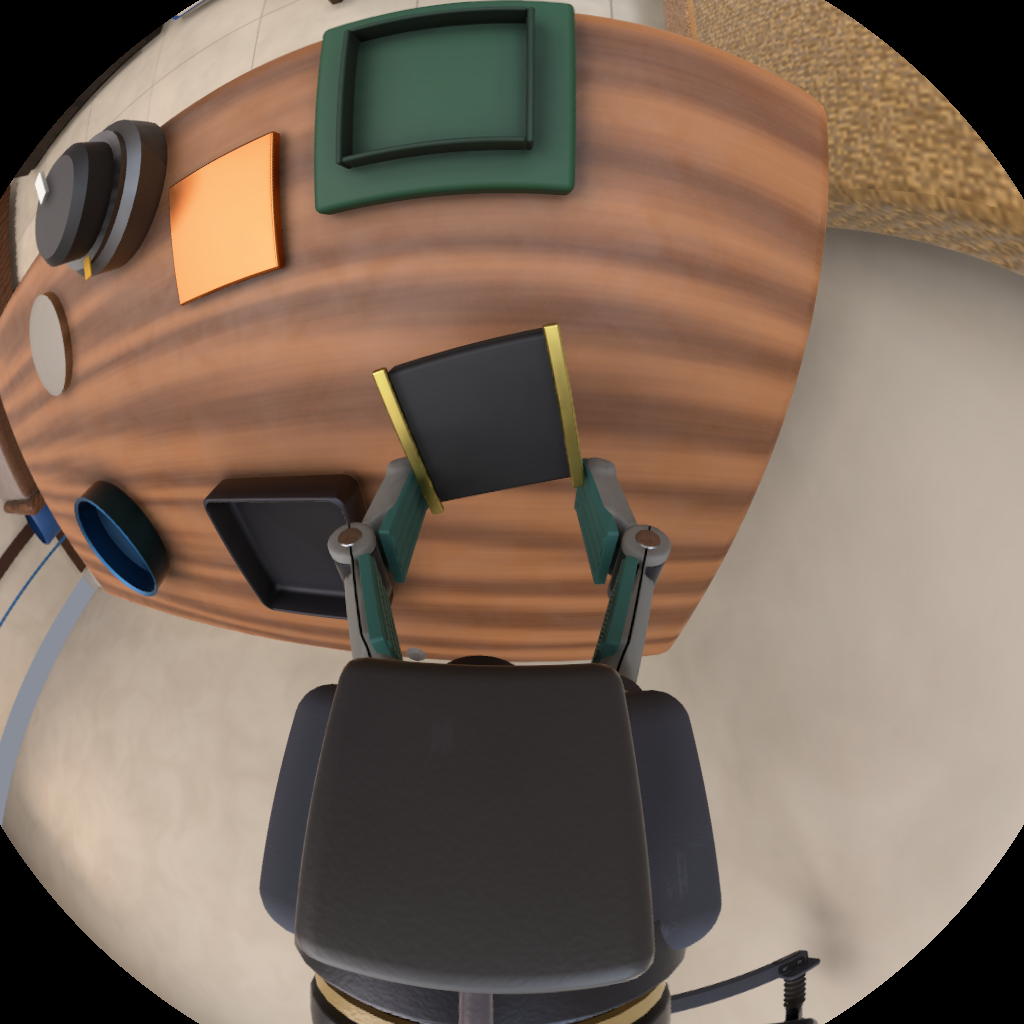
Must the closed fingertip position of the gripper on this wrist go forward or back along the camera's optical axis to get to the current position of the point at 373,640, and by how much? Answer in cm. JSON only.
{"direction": "back", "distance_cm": 6.2}

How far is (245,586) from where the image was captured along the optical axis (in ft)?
1.00

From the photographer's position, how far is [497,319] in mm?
163

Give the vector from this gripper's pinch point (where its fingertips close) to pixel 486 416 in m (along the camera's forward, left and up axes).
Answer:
(-0.020, 0.004, 0.027)

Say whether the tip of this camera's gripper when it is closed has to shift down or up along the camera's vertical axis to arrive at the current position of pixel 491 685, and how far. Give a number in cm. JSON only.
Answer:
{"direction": "down", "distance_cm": 2.2}

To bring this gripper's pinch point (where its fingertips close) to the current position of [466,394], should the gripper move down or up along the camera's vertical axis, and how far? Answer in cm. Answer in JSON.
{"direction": "up", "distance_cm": 3.3}

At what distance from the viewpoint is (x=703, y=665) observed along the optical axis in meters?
0.78

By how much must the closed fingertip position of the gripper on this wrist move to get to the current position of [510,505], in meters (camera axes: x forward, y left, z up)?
(0.101, -0.003, -0.001)

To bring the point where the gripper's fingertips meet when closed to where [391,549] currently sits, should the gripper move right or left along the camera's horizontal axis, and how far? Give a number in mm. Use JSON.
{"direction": "left", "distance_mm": 33}

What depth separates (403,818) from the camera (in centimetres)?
2.2

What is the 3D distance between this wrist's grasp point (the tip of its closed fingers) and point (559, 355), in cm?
5.8

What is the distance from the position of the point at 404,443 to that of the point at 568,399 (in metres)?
0.06

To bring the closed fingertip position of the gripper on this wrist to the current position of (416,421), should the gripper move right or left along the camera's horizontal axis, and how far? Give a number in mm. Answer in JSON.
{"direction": "left", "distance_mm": 28}

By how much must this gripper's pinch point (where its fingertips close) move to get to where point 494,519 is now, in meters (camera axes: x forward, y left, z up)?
(0.109, 0.008, -0.010)

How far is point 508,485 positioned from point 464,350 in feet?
0.17

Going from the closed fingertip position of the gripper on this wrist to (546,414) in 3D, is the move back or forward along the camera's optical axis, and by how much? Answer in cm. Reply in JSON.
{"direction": "back", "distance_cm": 2.0}

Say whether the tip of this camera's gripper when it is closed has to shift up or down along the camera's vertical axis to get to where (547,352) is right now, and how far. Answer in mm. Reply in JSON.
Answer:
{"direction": "up", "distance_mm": 43}

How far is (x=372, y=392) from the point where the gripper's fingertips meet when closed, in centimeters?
10.9

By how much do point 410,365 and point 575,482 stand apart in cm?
7.0

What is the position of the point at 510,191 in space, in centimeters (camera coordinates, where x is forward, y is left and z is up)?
(11.6, 0.1, 14.2)
